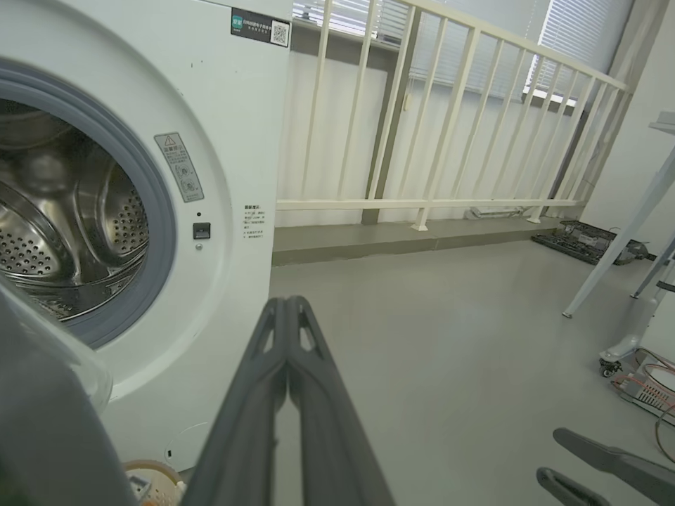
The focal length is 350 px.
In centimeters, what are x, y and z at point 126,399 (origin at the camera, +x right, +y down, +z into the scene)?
(-27.5, 19.4, 42.6)

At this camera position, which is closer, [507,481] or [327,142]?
[507,481]

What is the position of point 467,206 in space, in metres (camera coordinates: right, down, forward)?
(0.722, -0.260, 2.031)

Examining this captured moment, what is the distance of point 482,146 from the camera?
1832 millimetres

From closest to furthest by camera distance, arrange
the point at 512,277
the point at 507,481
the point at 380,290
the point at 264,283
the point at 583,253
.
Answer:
the point at 264,283 < the point at 507,481 < the point at 380,290 < the point at 512,277 < the point at 583,253

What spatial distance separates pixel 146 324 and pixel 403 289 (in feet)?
3.428

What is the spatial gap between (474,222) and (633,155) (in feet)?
3.614

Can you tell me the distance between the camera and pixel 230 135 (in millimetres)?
363

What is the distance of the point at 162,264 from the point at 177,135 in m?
0.152

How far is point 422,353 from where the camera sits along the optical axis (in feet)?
3.298

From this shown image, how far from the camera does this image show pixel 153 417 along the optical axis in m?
0.463

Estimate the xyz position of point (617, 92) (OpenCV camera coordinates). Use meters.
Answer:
(1.619, -0.932, 2.102)

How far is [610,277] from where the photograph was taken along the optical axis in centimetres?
180.1

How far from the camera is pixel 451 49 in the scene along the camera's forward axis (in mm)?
1493

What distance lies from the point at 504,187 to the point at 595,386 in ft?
4.330

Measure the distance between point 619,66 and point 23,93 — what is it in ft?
9.327

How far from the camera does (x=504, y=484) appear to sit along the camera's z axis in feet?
2.214

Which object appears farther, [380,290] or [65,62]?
[380,290]

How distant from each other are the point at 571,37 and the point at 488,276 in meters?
1.401

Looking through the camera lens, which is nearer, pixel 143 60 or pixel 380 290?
pixel 143 60

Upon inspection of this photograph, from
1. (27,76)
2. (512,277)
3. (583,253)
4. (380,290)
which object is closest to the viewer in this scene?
(27,76)

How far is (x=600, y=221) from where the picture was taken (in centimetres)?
239.0

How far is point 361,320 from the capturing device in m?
1.113
